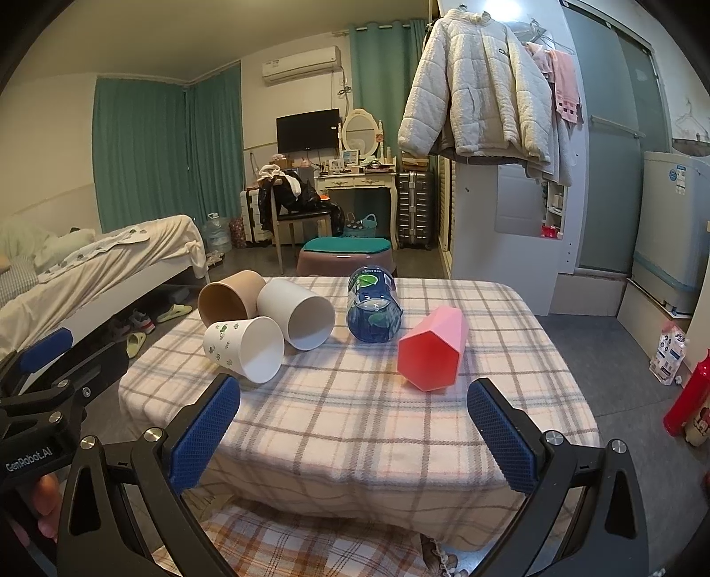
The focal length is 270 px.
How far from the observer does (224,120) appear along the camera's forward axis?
2.73 m

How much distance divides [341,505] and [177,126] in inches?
167.83

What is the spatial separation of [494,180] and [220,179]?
11.012 ft

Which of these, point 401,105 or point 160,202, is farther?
point 160,202

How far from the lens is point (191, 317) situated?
43.2 cm

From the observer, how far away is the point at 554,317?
4.127 feet

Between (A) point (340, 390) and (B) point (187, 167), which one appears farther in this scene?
(B) point (187, 167)

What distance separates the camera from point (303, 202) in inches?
74.20

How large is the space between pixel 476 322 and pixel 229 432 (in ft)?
1.14

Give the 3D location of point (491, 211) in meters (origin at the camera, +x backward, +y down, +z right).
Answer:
(-1.140, -0.411, 0.648)

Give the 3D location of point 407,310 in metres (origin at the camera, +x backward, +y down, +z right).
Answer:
(-0.420, 0.019, 0.082)

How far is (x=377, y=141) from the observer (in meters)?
2.41

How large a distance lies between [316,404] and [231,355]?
101mm

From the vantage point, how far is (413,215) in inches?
91.66

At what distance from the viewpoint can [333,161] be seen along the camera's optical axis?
252.1 cm

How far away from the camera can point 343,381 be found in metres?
0.29

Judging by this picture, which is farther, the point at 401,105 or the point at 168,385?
the point at 401,105

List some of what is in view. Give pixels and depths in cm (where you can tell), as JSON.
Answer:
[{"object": "washing machine", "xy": [675, 231]}, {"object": "blue glass cup", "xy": [374, 311]}, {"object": "red bottle", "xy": [688, 395]}, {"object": "plain white cup", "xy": [298, 315], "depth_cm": 33.8}, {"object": "pink hexagonal cup", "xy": [431, 355], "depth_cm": 24.6}, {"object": "plaid cushion", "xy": [302, 546]}]
